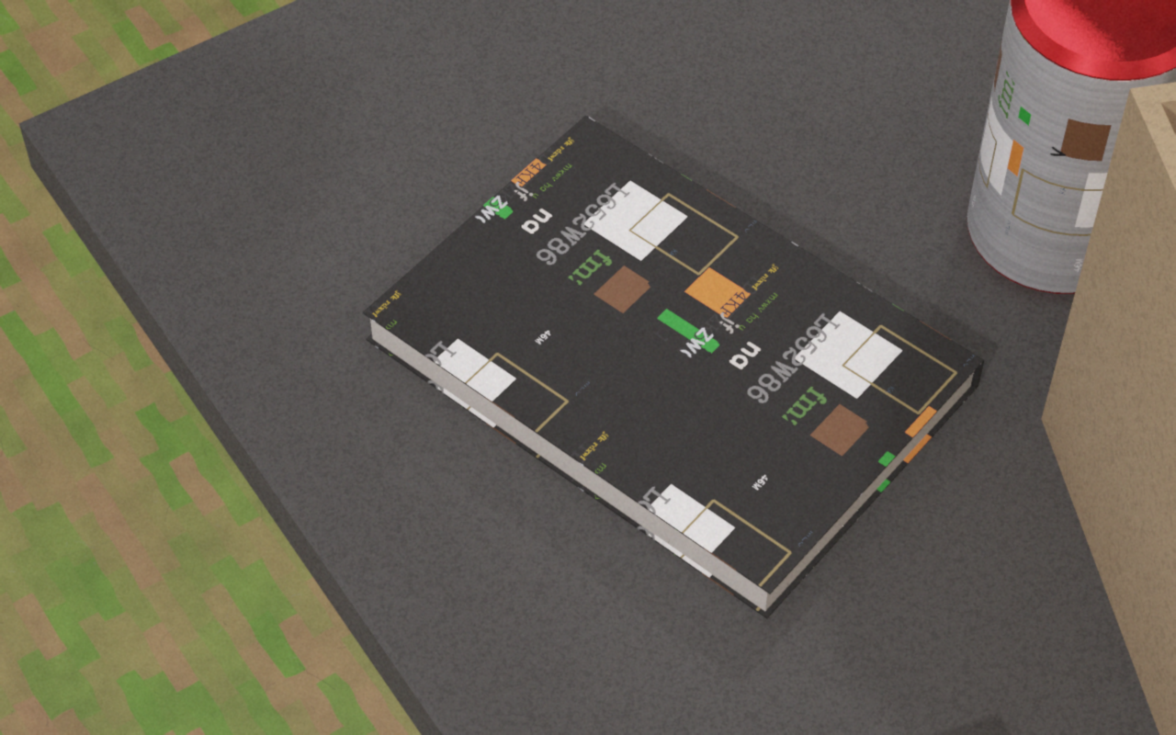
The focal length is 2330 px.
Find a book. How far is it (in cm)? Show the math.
Location: (675, 360)
Opposite edges: (476, 212), (880, 493)
Size in the image = sqrt((880 - 476)**2 + (493 - 212)**2) = 492 px
Real size ~ 18.4 cm
Distance from the camera = focal length * real size / size in the image = 2330 * 18.4 / 492 = 87.1 cm
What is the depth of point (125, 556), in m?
1.857
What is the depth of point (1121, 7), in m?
0.784
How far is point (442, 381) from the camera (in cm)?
83.7
